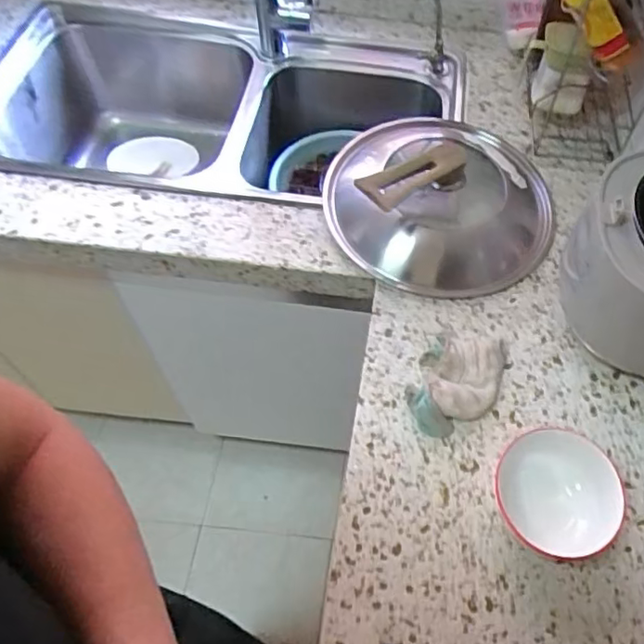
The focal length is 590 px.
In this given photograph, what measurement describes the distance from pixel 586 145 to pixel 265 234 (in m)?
0.513

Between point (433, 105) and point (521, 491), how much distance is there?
2.260 ft

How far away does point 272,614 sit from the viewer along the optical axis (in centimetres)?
129.6

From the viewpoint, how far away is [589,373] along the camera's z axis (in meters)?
0.684

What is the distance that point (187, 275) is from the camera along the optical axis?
2.776ft

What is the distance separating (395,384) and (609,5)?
51.4cm

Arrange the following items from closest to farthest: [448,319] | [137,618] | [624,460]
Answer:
[137,618] → [624,460] → [448,319]

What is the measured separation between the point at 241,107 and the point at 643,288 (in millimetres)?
796

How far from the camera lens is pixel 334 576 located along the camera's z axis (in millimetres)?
585

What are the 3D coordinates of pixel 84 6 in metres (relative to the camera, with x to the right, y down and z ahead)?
(-0.408, -0.558, 1.114)

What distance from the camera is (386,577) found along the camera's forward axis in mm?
583

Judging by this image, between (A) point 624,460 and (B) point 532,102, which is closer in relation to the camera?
(A) point 624,460

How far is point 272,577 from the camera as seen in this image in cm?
133.5

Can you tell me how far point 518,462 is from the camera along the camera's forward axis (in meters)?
0.619

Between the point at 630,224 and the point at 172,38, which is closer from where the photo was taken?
the point at 630,224

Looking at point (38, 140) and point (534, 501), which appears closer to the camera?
point (534, 501)

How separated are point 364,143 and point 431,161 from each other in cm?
18.6

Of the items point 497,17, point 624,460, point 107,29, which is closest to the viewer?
point 624,460

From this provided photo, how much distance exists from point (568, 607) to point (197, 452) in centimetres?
100.8

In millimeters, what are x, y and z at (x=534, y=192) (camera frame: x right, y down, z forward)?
(299, -181, 797)

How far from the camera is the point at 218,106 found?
116.7cm

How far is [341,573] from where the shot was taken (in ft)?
1.922

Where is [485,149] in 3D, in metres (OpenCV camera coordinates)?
(0.242, -0.251, 0.841)
